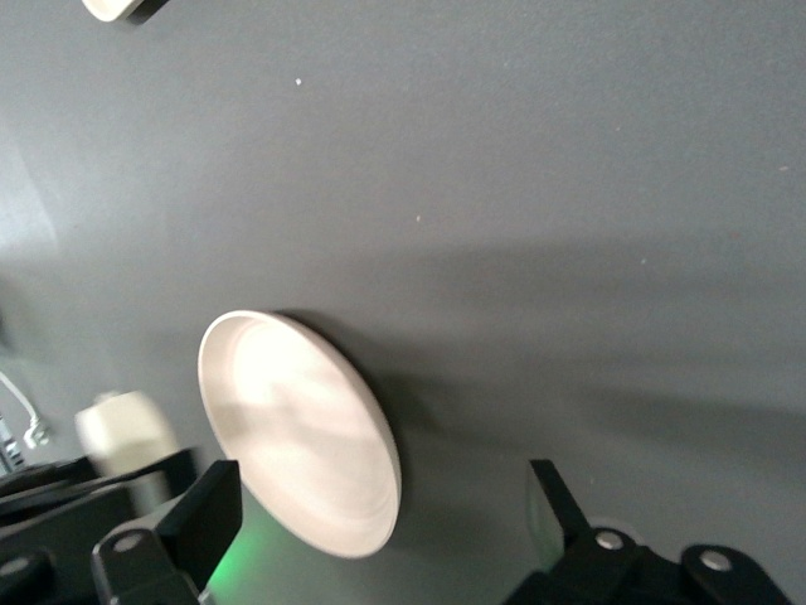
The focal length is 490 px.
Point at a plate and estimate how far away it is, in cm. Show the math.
Pixel: (295, 415)
Edge pixels: (228, 313), (379, 548)
Apparent size = √((379 - 228)² + (548 - 313)²) = 279 px
Actual size ≈ 18.9 cm
Distance from the camera = focal length × actual size / apparent size = 490 × 18.9 / 279 = 33.2 cm
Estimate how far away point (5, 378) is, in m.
0.858
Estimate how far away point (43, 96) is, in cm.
42.3
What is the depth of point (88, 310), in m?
0.535
